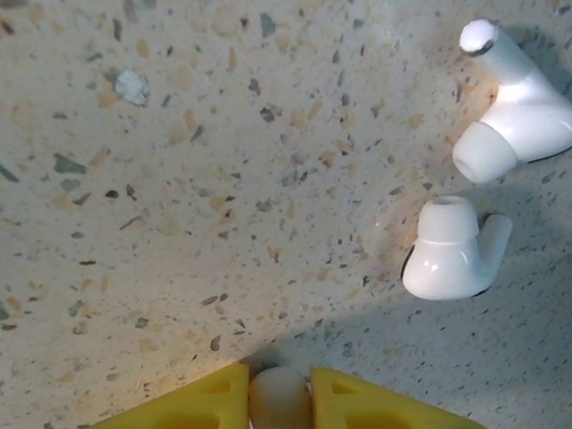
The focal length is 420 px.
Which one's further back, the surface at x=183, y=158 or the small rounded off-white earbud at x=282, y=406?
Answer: The small rounded off-white earbud at x=282, y=406 lies farther out.
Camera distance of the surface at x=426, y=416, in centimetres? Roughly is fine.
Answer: The surface at x=426, y=416 sits about 7 centimetres away.
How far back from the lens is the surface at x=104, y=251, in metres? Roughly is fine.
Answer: About 0.06 metres from the camera.
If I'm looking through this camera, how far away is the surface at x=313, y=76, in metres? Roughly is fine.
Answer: Depth: 0.07 metres.
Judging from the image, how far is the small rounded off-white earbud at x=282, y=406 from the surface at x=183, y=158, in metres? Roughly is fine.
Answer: They're about 0.05 metres apart.
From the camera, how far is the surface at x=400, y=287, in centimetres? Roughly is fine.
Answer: 10 centimetres from the camera.
